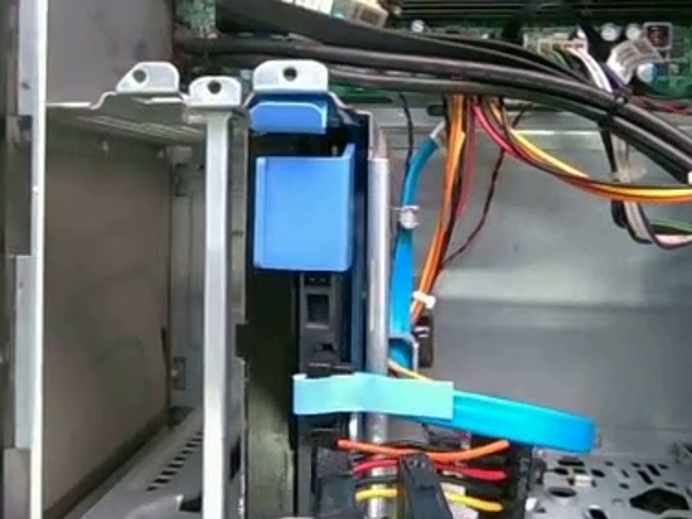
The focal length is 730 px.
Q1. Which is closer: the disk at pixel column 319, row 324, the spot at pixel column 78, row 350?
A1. the disk at pixel column 319, row 324

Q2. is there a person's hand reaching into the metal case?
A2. no, no hand

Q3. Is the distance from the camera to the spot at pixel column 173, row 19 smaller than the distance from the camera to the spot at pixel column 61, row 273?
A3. no

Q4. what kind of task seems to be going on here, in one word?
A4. disassembly

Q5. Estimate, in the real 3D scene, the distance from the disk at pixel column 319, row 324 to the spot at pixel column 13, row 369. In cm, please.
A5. about 7.1 cm

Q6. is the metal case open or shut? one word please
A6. open

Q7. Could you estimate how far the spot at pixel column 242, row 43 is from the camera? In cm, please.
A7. about 24.5 cm

